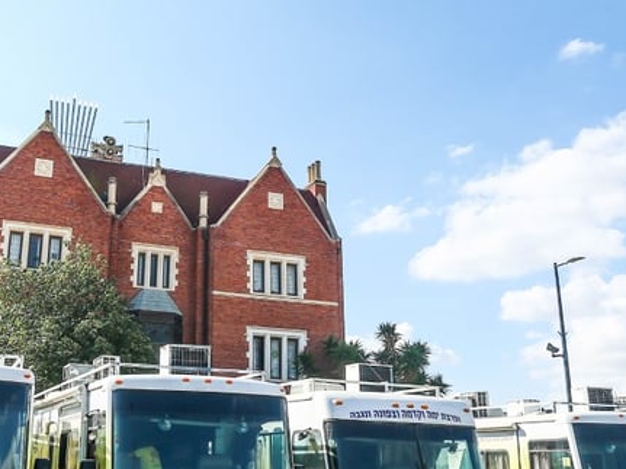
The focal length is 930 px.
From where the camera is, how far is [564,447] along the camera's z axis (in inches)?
624

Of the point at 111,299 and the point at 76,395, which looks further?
the point at 111,299

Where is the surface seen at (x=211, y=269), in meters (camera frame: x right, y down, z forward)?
(-4.01, 1.32, 35.99)

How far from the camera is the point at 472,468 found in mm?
13780

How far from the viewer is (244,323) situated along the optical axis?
35703 mm

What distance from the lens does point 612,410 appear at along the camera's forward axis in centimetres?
1624

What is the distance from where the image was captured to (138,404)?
38.8 feet

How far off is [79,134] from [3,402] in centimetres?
4488

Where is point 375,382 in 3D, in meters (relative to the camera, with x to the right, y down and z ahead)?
(0.99, 2.44, 15.90)

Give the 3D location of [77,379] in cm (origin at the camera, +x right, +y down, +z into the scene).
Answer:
(-363, 221, 1422)

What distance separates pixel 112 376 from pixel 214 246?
24200mm

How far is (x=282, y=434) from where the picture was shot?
12405 mm

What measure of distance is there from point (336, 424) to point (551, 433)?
182 inches

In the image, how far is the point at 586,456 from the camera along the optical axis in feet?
51.3

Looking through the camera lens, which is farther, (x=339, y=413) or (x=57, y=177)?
(x=57, y=177)

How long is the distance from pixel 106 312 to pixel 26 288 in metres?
2.61

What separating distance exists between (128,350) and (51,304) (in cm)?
271

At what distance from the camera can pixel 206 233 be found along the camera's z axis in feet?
120

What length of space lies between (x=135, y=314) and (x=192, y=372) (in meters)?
21.6

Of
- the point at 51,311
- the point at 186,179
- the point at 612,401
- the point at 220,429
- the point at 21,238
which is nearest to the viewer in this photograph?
the point at 220,429

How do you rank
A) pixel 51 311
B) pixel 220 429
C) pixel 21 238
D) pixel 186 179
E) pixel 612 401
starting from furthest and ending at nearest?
pixel 186 179
pixel 21 238
pixel 51 311
pixel 612 401
pixel 220 429

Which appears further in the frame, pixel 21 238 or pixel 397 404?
pixel 21 238

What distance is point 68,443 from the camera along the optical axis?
45.6ft
